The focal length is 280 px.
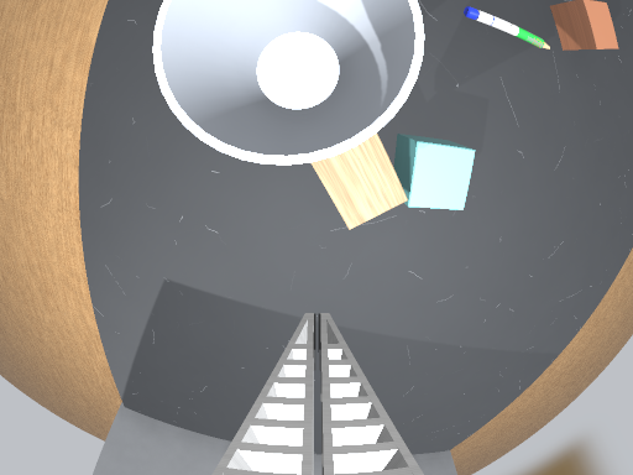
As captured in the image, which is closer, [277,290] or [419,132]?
[419,132]

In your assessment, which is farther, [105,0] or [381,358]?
[105,0]

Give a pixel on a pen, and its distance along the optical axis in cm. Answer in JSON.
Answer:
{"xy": [505, 26], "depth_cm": 13.0}

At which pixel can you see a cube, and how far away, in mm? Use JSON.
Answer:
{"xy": [433, 171], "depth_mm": 151}

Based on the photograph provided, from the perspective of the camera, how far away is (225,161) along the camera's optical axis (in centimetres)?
18.4

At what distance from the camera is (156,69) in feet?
0.220

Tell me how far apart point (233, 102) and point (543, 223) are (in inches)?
10.95

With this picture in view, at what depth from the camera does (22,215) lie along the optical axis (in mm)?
977

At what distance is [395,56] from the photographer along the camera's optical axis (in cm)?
8.0

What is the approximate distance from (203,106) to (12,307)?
9.306ft

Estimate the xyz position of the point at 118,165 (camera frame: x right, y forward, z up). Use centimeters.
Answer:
(-15.6, 17.9, 5.7)

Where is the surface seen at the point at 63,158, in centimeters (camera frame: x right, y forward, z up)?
(-113.7, 87.5, 35.3)

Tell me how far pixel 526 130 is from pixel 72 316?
2.165 m

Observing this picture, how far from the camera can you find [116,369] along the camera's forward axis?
0.298 metres

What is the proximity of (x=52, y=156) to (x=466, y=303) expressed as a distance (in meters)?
1.564

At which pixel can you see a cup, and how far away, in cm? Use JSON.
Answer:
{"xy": [289, 72], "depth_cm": 15.5}

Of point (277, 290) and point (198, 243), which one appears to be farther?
point (277, 290)

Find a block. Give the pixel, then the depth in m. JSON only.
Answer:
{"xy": [361, 182], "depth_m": 0.149}

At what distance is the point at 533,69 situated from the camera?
0.149 metres

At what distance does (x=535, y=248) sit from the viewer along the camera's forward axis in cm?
22.3

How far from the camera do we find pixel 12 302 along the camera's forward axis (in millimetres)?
1283
